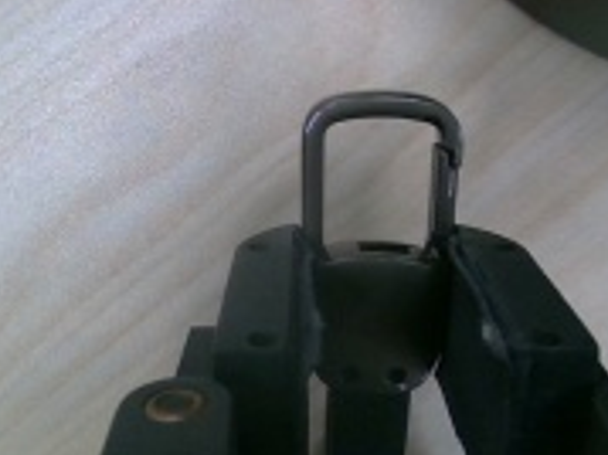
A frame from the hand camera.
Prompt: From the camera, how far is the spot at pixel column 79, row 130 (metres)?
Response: 0.128 m

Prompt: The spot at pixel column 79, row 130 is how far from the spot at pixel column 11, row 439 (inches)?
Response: 2.3 in

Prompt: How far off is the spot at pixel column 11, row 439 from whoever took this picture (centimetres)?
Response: 13.6 cm

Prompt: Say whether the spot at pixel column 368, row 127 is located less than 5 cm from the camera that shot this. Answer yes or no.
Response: No

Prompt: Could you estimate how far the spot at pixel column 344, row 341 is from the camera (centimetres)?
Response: 9.5 cm

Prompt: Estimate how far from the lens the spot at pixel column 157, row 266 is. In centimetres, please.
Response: 13.3 cm

